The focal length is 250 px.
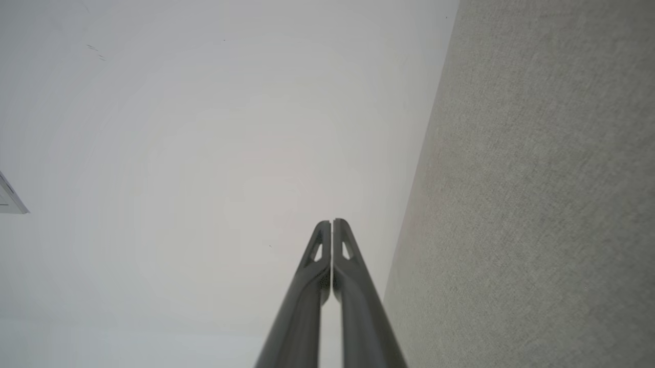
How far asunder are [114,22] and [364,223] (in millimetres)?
675

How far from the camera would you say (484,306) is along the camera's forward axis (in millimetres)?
205

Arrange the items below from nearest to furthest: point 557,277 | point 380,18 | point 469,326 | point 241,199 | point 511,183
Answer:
1. point 557,277
2. point 511,183
3. point 469,326
4. point 380,18
5. point 241,199

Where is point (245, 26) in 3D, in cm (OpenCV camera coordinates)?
(-15.1, -29.3, 46.3)

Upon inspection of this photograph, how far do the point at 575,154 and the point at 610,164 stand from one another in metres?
0.019

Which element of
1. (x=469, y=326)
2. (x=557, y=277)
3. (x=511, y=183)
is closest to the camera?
(x=557, y=277)

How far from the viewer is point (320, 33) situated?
0.468 metres

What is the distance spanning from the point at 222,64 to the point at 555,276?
56.6cm

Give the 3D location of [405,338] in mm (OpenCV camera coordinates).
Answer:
(127, 251, 407)

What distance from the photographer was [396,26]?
0.459 meters

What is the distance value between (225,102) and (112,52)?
0.742ft

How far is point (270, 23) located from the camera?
0.460 m

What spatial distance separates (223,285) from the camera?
0.773 m

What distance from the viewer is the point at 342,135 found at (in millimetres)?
569

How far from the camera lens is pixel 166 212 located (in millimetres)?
643

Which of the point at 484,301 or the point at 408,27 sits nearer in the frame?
the point at 484,301

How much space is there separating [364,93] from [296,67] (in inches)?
5.78

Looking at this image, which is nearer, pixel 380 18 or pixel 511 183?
pixel 511 183

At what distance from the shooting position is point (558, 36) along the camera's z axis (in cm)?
14.6

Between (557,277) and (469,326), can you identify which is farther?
(469,326)

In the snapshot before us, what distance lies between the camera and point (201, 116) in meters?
0.536

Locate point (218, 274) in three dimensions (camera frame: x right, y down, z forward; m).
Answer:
(-0.323, 0.270, 0.749)

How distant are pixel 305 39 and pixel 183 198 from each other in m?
0.470
